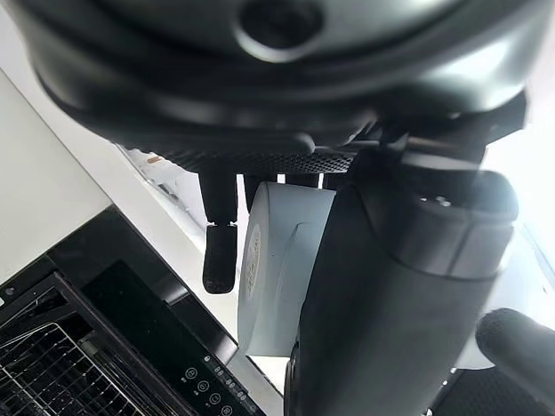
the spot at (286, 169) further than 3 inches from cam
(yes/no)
Yes.
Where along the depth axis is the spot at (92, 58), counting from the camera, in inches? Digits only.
2.0
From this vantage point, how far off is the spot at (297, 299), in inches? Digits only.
3.6
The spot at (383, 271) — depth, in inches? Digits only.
2.2
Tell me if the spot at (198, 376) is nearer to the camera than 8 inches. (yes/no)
No.
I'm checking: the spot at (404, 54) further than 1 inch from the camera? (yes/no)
Yes.
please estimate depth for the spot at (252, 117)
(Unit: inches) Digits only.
2.2
